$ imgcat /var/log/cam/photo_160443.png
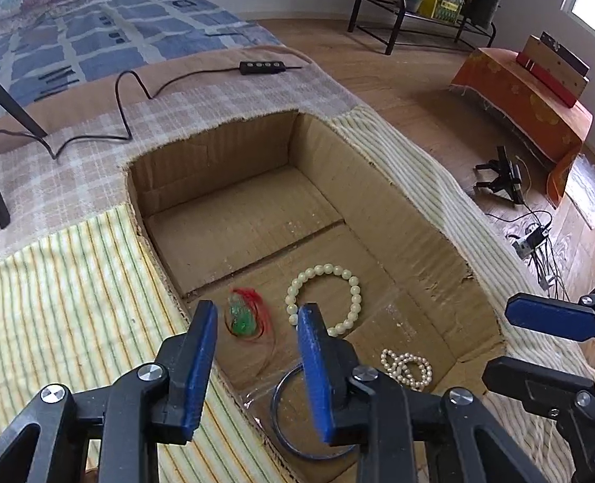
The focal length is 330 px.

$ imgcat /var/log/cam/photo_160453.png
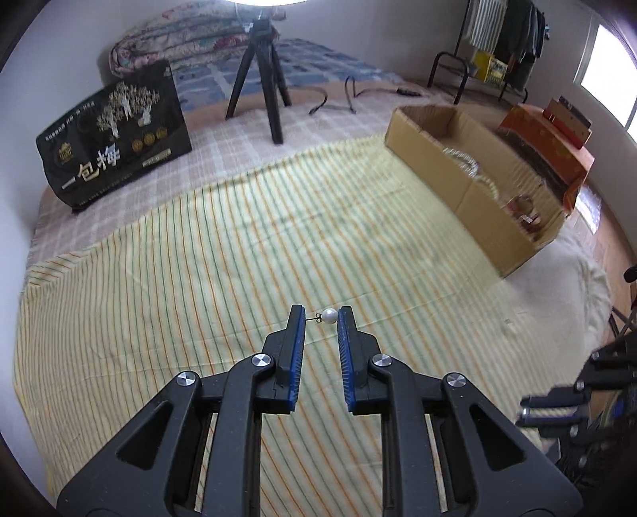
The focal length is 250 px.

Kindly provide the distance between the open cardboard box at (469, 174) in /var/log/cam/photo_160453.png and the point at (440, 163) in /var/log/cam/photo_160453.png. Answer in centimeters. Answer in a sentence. The 3D distance between the open cardboard box at (469, 174) in /var/log/cam/photo_160453.png and the point at (440, 163) in /var/log/cam/photo_160453.png comes to 4.1 cm.
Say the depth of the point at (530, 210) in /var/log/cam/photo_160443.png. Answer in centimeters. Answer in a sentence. From the lens, the point at (530, 210) in /var/log/cam/photo_160443.png is about 89.5 cm away.
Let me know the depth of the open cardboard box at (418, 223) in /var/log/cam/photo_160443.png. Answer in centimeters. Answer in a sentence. The camera is separated from the open cardboard box at (418, 223) in /var/log/cam/photo_160443.png by 23.4 cm.
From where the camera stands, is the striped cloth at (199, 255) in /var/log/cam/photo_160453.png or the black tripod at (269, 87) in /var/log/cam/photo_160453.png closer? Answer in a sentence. Out of the striped cloth at (199, 255) in /var/log/cam/photo_160453.png and the black tripod at (269, 87) in /var/log/cam/photo_160453.png, closest to the camera is the striped cloth.
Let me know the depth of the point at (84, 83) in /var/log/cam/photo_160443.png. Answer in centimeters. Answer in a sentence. From where the picture was taken, the point at (84, 83) in /var/log/cam/photo_160443.png is about 34.7 cm away.
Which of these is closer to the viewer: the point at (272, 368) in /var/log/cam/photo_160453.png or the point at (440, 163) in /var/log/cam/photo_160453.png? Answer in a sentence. Out of the point at (272, 368) in /var/log/cam/photo_160453.png and the point at (440, 163) in /var/log/cam/photo_160453.png, closest to the camera is the point at (272, 368) in /var/log/cam/photo_160453.png.
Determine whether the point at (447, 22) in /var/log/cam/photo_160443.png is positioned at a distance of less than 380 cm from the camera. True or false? True.
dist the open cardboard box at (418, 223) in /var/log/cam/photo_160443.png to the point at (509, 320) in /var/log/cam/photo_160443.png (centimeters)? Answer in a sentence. The open cardboard box at (418, 223) in /var/log/cam/photo_160443.png and the point at (509, 320) in /var/log/cam/photo_160443.png are 11.0 cm apart.
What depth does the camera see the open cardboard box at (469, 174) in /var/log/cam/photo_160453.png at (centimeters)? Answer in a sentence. The estimated depth of the open cardboard box at (469, 174) in /var/log/cam/photo_160453.png from the camera is 21.4 cm.
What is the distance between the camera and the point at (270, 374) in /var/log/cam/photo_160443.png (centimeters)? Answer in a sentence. The z-distance from the camera to the point at (270, 374) in /var/log/cam/photo_160443.png is 20.0 cm.
